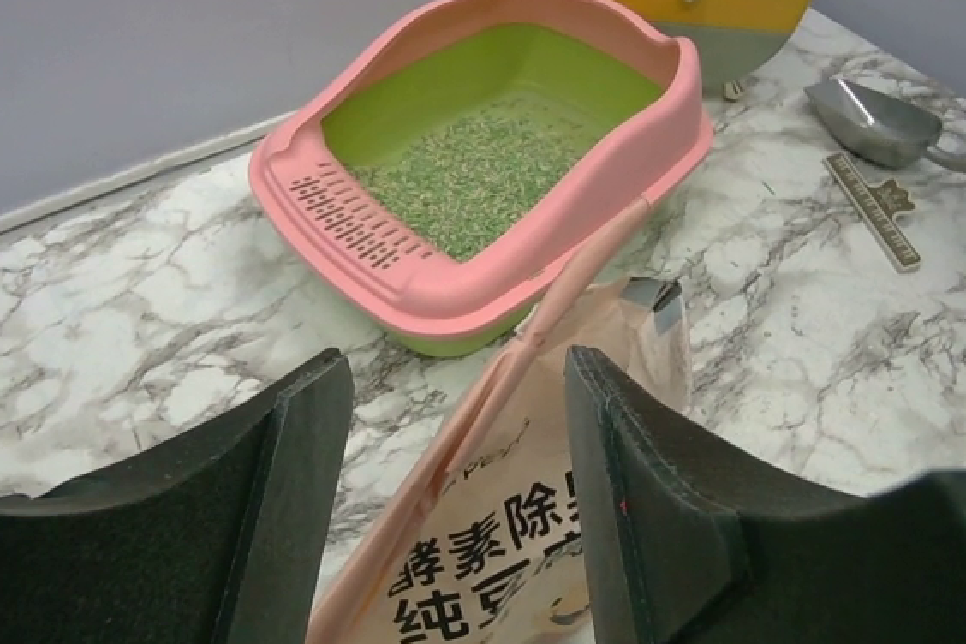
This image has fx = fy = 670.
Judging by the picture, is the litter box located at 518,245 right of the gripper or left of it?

right

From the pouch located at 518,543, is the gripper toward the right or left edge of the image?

left

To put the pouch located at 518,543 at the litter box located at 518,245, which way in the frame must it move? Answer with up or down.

up

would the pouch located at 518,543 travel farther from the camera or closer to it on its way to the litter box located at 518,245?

farther

